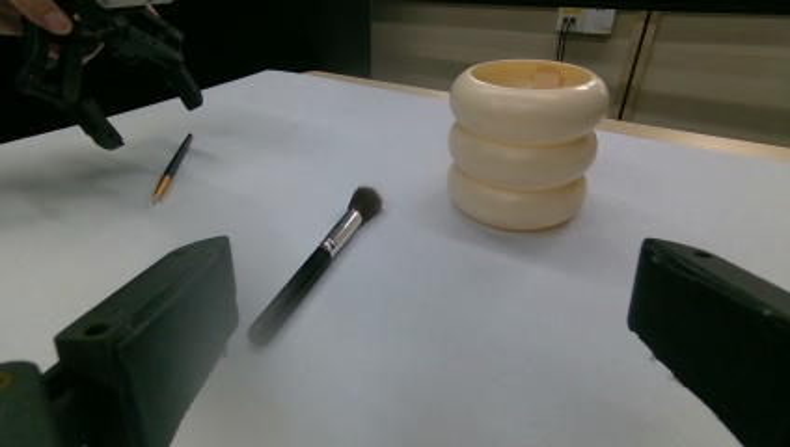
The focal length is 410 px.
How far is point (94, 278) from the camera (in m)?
0.26
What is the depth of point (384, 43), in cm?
181.3
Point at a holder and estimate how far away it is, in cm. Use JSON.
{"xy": [528, 142], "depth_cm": 24.7}
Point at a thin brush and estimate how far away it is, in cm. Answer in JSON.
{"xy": [174, 166], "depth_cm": 38.3}
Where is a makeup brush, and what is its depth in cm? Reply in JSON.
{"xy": [317, 261], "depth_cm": 25.5}
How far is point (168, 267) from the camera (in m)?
0.07
